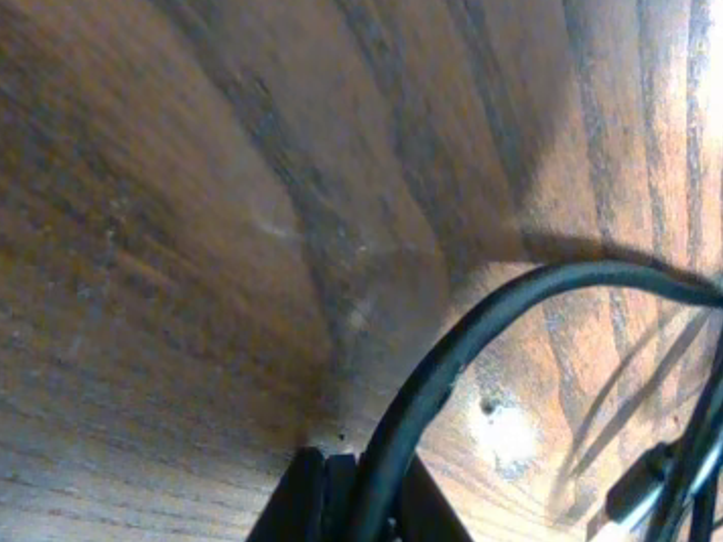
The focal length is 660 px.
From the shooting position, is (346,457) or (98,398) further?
(346,457)

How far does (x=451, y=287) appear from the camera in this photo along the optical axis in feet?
0.293

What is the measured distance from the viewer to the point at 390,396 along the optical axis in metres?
0.098

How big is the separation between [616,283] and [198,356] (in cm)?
8.0

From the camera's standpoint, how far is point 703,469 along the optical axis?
163 mm

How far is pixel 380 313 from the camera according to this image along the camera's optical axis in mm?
83

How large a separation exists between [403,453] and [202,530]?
1.23 inches

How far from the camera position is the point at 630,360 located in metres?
0.153

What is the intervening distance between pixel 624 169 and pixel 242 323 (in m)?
0.062

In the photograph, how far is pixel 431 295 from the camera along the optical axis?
87 millimetres

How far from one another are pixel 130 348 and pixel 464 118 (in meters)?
0.041

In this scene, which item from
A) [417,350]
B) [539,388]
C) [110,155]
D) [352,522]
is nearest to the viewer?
[110,155]

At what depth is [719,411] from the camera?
0.528 ft

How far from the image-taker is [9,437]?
61mm

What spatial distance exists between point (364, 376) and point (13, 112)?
58 mm

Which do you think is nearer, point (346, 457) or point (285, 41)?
point (285, 41)

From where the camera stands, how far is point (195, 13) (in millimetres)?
46

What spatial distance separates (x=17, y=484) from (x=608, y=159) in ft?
0.273

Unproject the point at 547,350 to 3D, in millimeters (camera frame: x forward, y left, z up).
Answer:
(121, -34, -14)

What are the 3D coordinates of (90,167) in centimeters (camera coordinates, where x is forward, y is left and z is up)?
(4.9, 2.1, 0.8)

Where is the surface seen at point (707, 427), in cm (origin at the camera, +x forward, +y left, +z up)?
(16.3, -8.4, -3.8)

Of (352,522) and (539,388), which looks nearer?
(352,522)

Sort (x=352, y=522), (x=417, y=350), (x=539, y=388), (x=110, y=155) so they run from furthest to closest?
(x=539, y=388) → (x=417, y=350) → (x=352, y=522) → (x=110, y=155)
